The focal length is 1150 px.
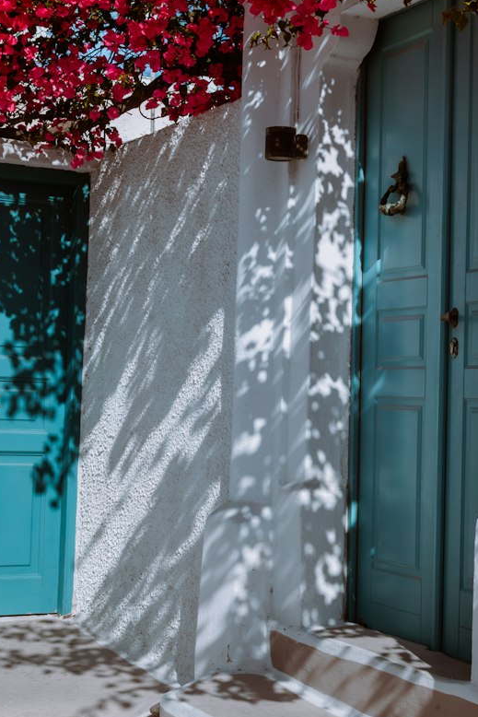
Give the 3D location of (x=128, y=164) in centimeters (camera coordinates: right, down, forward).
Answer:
(-59, -104, 618)

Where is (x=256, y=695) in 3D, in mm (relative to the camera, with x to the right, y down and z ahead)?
(60, 1155, 3916)

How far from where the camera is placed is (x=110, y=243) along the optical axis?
20.8 ft

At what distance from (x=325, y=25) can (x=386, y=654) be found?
87.2 inches

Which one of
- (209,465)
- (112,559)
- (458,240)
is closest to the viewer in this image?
(458,240)

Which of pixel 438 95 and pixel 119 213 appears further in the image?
pixel 119 213

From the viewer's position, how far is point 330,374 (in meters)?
4.28

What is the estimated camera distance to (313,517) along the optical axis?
13.9 ft

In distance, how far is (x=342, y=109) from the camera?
4.34m

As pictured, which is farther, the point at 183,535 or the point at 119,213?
the point at 119,213

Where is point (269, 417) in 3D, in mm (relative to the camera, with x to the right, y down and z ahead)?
(116, 224, 4386)

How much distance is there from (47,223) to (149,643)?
2.52 meters

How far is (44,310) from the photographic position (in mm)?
6591

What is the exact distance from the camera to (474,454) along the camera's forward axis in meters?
3.67

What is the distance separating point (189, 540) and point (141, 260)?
61.0 inches

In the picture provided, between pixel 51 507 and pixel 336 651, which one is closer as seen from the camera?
pixel 336 651

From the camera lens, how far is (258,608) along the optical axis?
427 cm

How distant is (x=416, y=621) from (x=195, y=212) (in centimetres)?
222

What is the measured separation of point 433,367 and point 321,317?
1.89 ft

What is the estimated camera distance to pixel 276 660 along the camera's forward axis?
417 cm

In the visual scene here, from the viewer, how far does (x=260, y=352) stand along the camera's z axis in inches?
175

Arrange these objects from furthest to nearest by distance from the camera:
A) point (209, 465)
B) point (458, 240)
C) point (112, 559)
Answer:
1. point (112, 559)
2. point (209, 465)
3. point (458, 240)

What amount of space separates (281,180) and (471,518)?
157cm
